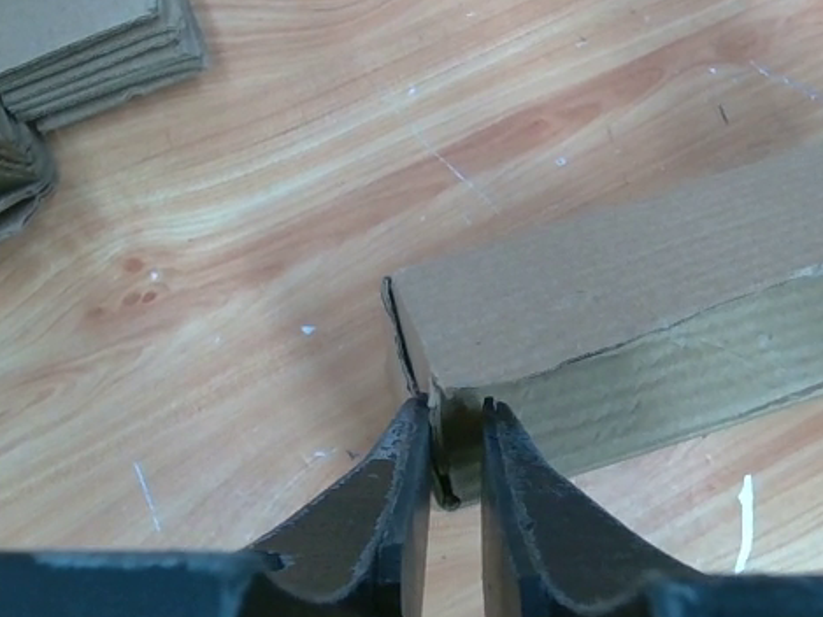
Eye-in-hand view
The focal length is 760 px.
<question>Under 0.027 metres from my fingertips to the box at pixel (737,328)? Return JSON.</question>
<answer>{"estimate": false}</answer>
